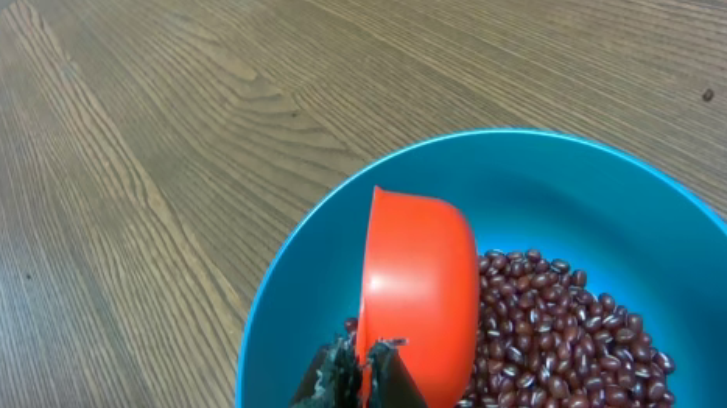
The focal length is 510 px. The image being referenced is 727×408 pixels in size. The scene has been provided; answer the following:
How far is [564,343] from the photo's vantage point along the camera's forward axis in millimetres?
193

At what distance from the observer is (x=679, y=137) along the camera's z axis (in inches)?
11.28

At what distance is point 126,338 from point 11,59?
46.3 cm

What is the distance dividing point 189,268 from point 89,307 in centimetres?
7.8

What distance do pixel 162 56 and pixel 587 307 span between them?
1.497ft

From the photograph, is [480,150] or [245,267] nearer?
[480,150]

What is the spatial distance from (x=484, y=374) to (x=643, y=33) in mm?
268

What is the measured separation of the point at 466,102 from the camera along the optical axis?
350mm

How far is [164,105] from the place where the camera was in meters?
0.46

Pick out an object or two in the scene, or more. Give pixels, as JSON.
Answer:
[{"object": "red scoop", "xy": [419, 284]}]

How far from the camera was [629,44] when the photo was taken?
0.33 meters

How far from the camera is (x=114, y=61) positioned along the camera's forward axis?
0.52 metres

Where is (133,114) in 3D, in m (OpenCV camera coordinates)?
(-0.211, -0.082, 0.462)

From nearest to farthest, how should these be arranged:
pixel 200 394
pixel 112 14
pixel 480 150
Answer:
pixel 480 150, pixel 200 394, pixel 112 14

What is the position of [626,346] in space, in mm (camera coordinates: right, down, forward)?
(100, 54, 191)

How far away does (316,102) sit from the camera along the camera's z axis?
396 mm

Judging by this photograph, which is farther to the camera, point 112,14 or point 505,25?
point 112,14

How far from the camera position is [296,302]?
20.5 cm
